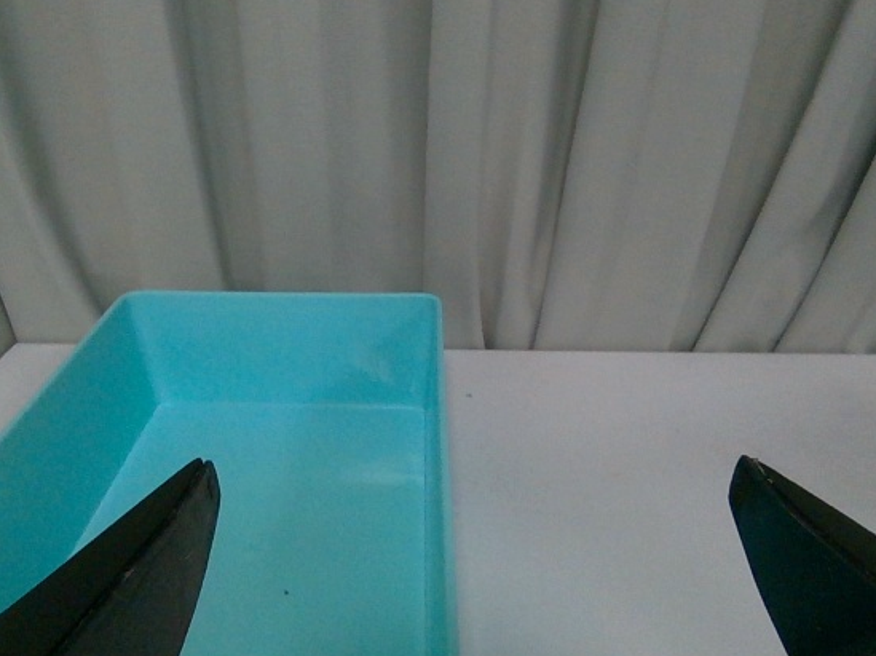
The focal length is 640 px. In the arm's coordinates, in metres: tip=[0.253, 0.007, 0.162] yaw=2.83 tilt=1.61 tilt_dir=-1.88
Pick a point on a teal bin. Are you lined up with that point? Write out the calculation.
Teal bin: pixel (308, 393)
Where the gripper would land if it went straight down: below the image
Gap right in the image ≈ -0.084 m
Gap up in the image ≈ 0.361 m
Image right, in the arm's axes = (cos(yaw), sin(yaw)) = (cos(2.83), sin(2.83)) = (-0.952, 0.307)
Image up, in the arm's axes = (-sin(yaw), cos(yaw)) = (-0.307, -0.952)
Move = gap right * image right + gap up * image up = -0.084 * (-0.952, 0.307) + 0.361 * (-0.307, -0.952) = (-0.031, -0.369) m
Target = tip + move = (0.253, 0.007) + (-0.031, -0.369) = (0.222, -0.362) m
Distance to move = sqrt((-0.031)^2 + (-0.369)^2) = 0.370 m
Lined up (within 0.02 m)? 0.370 >= 0.02, so no
